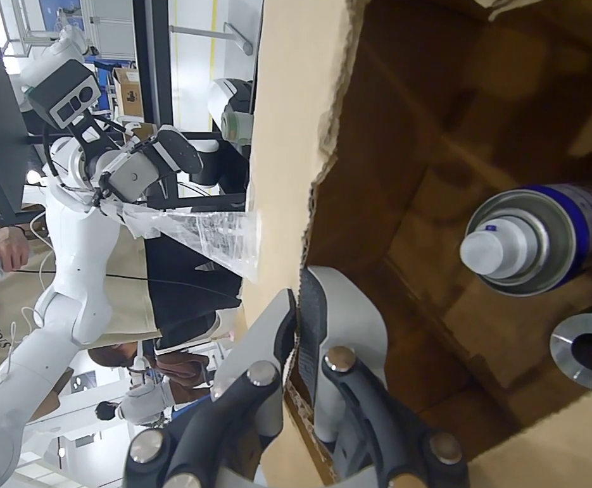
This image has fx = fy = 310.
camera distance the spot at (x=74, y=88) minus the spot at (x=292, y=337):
22 centimeters
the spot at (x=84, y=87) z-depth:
34 centimeters
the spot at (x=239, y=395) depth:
7 centimeters
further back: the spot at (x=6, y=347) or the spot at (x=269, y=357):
The spot at (x=6, y=347)
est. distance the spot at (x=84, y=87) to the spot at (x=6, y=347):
80 centimeters
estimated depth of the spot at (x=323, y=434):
8 centimeters
